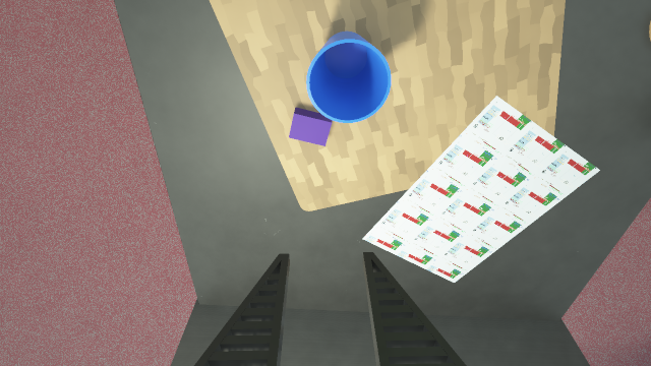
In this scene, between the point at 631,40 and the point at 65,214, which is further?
the point at 65,214

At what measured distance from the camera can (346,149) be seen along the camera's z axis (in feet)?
1.566

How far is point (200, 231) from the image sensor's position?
1.892ft

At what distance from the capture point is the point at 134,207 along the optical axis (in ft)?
5.195

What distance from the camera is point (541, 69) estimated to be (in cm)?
40.9

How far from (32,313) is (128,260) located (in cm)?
92.2

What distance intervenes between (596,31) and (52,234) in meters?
2.180

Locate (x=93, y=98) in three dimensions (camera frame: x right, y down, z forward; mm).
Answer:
(-880, -323, 1282)

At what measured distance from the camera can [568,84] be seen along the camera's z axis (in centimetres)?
41.8

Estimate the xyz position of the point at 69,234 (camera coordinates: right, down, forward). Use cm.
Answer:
(-128.7, 25.8, 169.6)

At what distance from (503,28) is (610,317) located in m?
2.355

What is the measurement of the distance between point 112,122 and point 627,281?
8.559 ft

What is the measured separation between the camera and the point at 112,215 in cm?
161.6

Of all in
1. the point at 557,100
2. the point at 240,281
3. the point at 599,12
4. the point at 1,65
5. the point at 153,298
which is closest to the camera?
the point at 599,12

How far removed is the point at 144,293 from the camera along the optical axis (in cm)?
195.2

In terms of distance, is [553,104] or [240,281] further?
[240,281]

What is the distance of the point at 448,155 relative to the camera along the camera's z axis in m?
0.479
